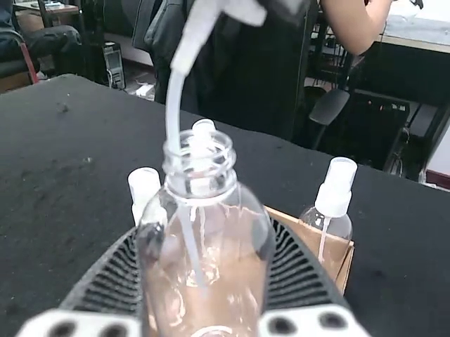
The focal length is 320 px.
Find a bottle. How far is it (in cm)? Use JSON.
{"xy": [205, 253], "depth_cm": 10.3}
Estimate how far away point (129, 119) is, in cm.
60.8
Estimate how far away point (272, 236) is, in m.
0.108
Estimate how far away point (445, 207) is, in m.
0.425
